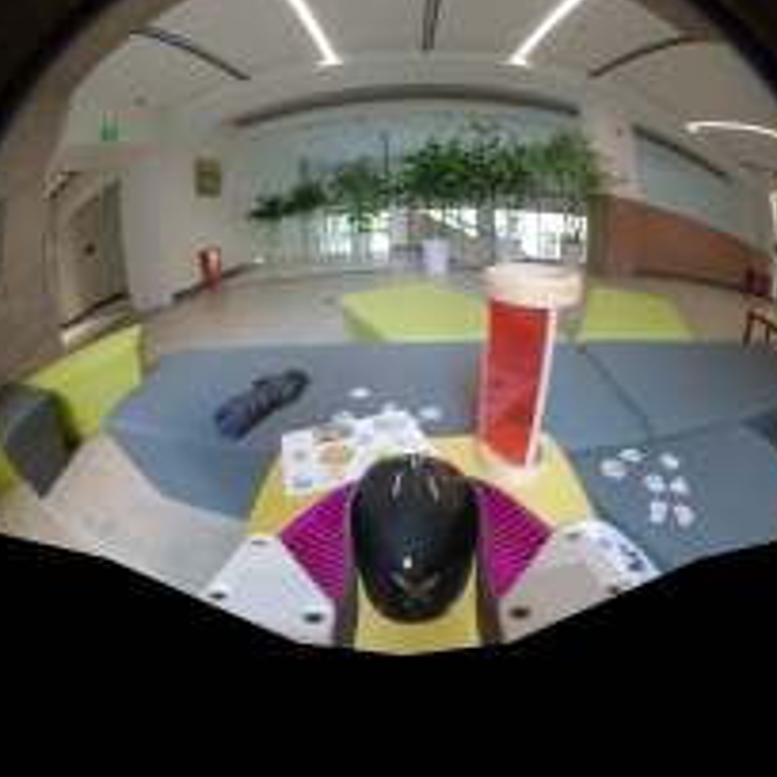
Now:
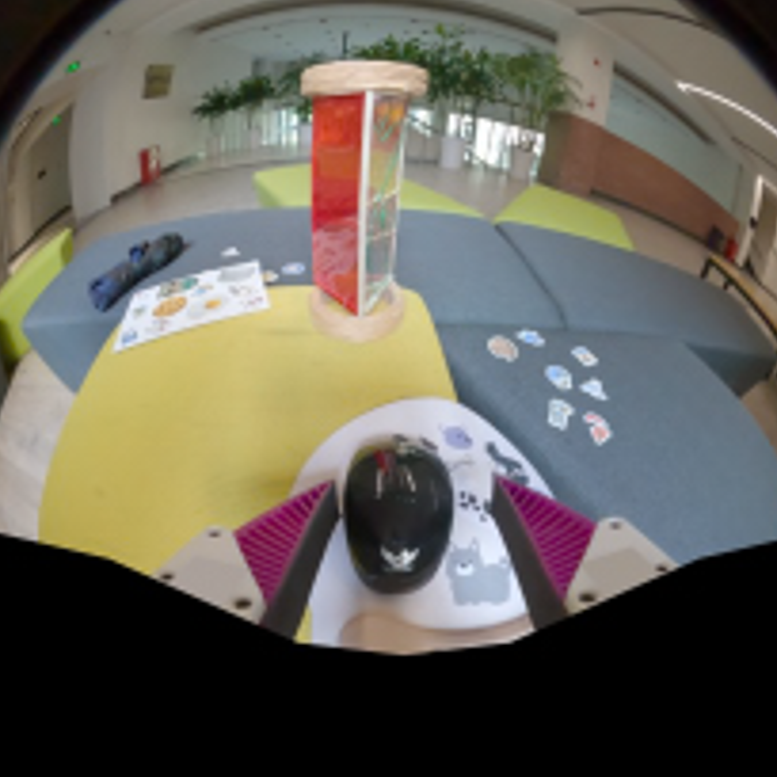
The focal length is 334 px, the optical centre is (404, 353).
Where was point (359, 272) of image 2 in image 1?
[532, 437]
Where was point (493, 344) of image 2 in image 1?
[606, 467]
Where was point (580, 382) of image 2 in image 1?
[669, 483]
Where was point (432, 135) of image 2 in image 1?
[484, 238]
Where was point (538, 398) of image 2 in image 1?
[642, 503]
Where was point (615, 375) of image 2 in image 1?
[692, 470]
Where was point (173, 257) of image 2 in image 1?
[299, 391]
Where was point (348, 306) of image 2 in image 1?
[517, 460]
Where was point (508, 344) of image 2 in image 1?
[616, 465]
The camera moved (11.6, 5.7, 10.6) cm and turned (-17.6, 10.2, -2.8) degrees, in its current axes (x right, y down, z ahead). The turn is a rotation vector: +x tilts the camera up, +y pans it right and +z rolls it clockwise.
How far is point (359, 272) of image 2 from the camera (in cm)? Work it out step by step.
In image 1: (532, 437)
Lens distortion: too large to triangulate
Estimated depth ≈ 28.1 cm
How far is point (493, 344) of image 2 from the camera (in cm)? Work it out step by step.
In image 1: (606, 467)
Lens distortion: too large to triangulate
Estimated depth ≈ 41.6 cm
